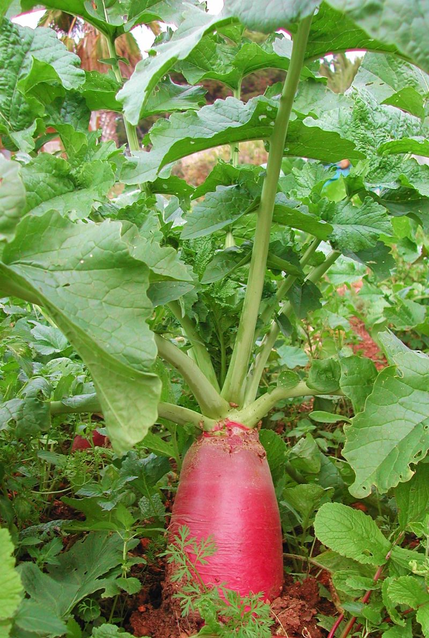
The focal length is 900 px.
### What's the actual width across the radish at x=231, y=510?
For the radish at x=231, y=510, the width is 9.8 centimeters.

